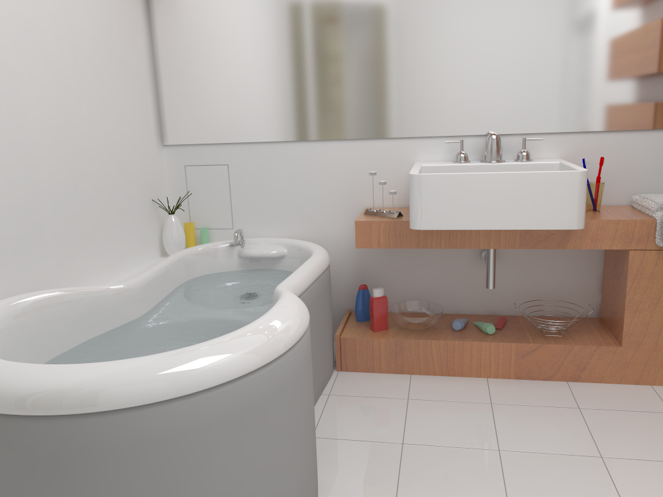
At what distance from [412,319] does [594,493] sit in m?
1.03

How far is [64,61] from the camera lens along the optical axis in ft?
7.12

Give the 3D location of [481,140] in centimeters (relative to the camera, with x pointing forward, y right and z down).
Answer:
(265, 69, -50)

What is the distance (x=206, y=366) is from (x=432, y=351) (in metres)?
1.49

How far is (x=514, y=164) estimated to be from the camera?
8.25 feet

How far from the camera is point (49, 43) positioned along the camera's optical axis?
2.09 m

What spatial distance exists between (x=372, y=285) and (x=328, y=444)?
1010 millimetres

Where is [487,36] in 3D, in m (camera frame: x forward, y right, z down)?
(2.54, 0.69, -0.94)

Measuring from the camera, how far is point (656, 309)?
7.65 ft

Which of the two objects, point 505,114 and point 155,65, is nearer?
point 505,114

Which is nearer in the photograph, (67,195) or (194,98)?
(67,195)

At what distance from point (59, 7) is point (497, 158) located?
1.87 m

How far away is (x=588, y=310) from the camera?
8.98 feet

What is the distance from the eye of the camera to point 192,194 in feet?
9.77

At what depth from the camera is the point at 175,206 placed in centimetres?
288

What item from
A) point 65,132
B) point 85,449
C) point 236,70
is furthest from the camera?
point 236,70

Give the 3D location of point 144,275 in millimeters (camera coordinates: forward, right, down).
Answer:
(2290, -745, 107)

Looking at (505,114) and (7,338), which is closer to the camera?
(7,338)

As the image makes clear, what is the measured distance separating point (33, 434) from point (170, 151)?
78.0 inches

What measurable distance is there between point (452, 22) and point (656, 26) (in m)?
0.84

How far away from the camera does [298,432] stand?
1.53 metres

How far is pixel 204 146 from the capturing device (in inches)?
114

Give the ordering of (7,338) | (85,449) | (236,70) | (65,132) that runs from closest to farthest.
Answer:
1. (85,449)
2. (7,338)
3. (65,132)
4. (236,70)
